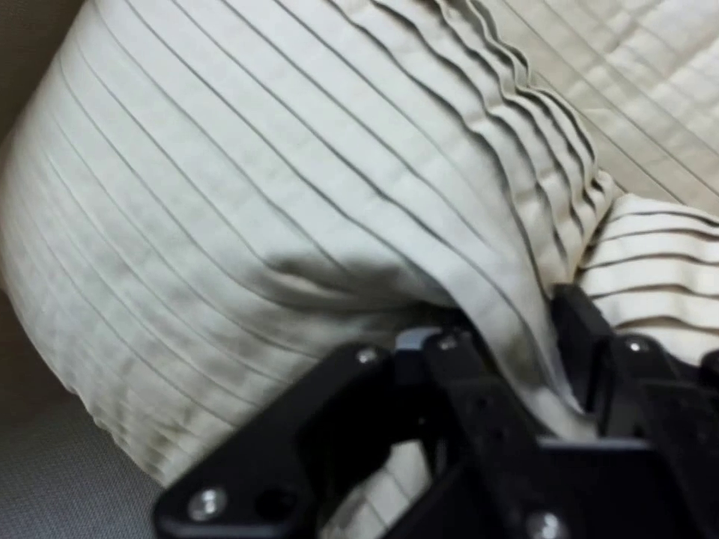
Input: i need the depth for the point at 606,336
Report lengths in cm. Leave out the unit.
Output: 13.0
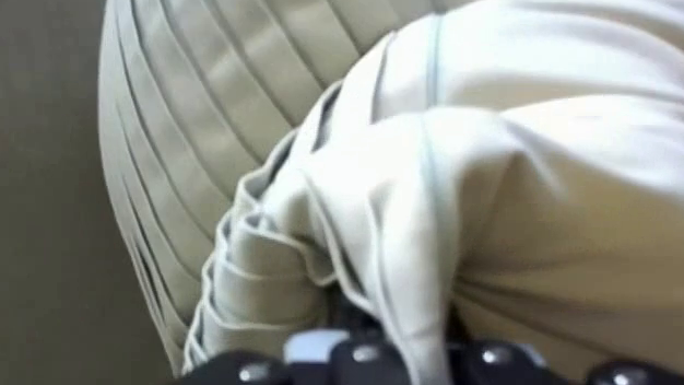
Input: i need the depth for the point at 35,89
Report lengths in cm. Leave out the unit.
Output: 28.4
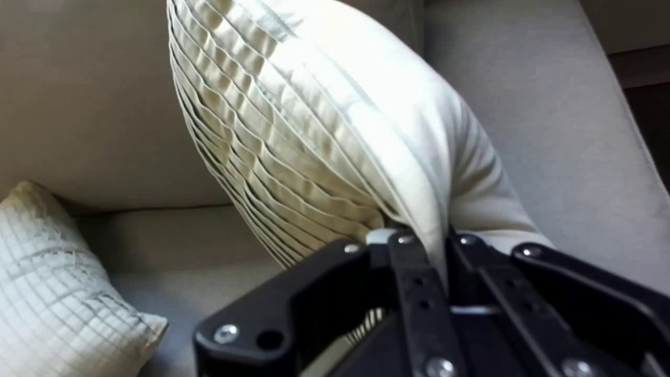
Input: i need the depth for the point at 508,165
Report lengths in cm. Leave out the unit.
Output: 43.2
